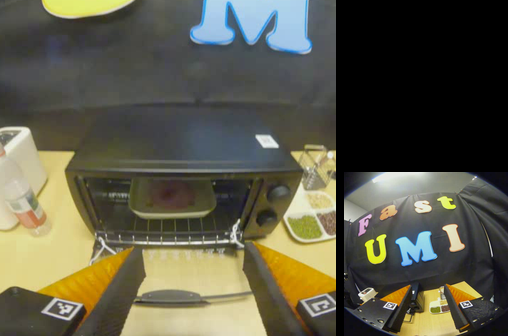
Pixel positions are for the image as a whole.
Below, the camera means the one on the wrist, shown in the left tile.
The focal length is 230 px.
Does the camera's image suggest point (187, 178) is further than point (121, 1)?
No

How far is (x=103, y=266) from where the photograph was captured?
12.2cm

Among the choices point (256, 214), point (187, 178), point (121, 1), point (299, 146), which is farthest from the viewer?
point (299, 146)

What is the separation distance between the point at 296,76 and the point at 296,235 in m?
0.486

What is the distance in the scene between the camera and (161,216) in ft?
1.231

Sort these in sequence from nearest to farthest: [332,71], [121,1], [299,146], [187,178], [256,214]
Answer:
[187,178], [256,214], [121,1], [332,71], [299,146]

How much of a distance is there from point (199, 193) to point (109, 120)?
0.798 feet

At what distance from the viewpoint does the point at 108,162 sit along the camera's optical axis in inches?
12.28

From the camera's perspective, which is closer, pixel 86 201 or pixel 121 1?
pixel 86 201

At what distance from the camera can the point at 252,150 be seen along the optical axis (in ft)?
1.086

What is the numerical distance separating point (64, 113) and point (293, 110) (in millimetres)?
702

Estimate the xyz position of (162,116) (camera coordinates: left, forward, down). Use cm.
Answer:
(1.3, 45.4, -11.8)

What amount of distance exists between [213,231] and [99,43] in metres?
0.563

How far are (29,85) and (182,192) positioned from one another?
1.838ft

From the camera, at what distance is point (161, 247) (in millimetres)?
398

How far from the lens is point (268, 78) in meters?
0.538

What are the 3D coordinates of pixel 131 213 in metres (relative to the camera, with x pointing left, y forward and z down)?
(0.072, 0.434, 0.102)

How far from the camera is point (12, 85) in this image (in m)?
0.539

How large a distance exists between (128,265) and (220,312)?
0.895 ft

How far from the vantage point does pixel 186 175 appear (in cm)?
29.8

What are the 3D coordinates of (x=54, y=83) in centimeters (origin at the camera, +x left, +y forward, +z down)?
(33.0, 55.1, -26.1)

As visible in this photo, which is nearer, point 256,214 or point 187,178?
point 187,178

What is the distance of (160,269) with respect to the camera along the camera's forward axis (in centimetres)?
36.2
